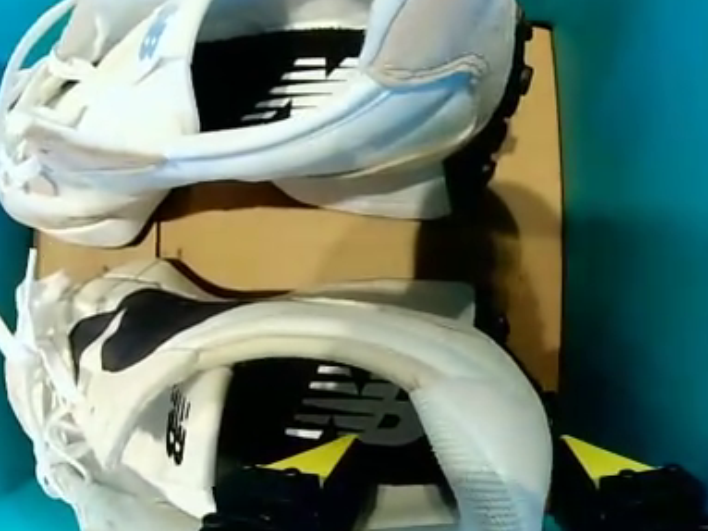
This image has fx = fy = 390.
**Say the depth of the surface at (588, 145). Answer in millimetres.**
130mm

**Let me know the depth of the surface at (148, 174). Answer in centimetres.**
9.6cm

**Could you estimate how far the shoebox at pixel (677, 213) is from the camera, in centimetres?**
7.4cm

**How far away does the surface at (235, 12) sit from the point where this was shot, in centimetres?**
12.8cm

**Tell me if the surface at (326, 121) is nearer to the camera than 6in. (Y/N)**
Y

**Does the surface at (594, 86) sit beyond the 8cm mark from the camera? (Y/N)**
Y

